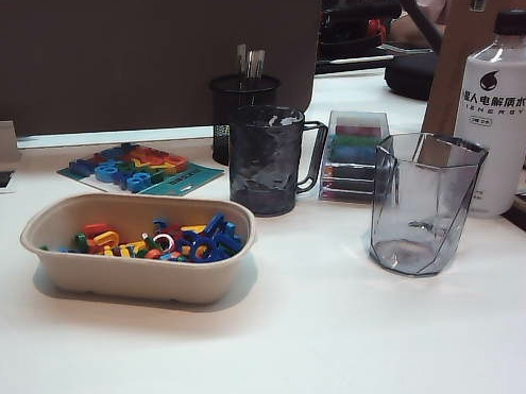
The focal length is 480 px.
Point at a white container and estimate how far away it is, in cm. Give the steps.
Position in the image: (187, 281)
Edge pixels: (21, 236), (245, 255)
Size in pixels = √((245 - 21)² + (255 - 236)²) = 225 px
True size ≈ 17.8 cm
Distance = focal length × true size / size in pixels = 480 × 17.8 / 225 = 38.0 cm
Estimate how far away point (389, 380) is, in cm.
31.1
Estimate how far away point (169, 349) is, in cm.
34.0
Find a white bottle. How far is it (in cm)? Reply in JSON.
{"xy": [496, 108], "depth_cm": 43.1}
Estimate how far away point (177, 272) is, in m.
0.349
